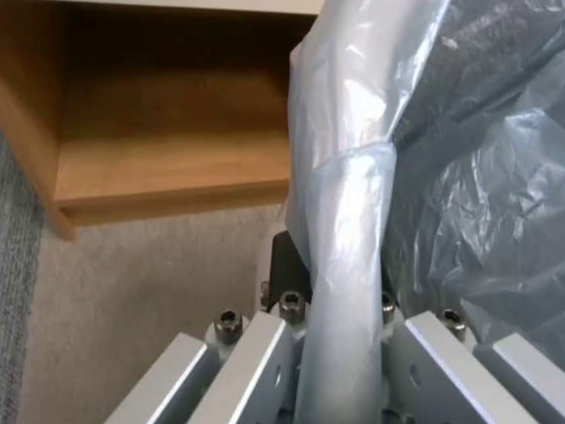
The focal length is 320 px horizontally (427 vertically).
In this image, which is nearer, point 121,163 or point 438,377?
point 438,377

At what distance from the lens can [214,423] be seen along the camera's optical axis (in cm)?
6.6

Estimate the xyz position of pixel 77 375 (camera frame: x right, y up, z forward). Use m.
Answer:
(-0.250, -0.149, 0.393)

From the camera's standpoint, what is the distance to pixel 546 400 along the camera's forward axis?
0.067 m

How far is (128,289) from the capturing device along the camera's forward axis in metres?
0.446

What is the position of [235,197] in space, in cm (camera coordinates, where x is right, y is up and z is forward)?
(-7.4, 1.7, 51.5)

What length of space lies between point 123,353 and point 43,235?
6.96 inches

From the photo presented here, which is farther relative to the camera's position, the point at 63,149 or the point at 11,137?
the point at 63,149

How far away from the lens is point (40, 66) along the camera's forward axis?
1.289 ft

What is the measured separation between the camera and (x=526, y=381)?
0.071 m

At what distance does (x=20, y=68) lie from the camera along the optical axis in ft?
1.119

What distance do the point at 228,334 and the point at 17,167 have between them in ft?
1.811

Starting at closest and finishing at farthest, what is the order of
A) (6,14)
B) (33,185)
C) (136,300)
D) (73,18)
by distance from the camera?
1. (6,14)
2. (33,185)
3. (136,300)
4. (73,18)

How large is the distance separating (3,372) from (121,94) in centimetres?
31.1

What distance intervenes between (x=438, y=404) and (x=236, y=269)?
1.403 feet

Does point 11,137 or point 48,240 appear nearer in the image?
point 11,137

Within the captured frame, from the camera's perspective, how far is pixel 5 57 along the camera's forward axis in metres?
0.311

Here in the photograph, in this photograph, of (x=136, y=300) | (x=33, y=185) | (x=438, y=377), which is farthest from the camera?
(x=136, y=300)

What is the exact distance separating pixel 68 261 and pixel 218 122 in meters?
0.259

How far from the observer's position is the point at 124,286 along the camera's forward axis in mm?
446

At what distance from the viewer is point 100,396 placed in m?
0.388

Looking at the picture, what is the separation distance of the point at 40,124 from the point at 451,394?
0.459 metres

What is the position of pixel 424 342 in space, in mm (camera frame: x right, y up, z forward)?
(36, -25, 82)
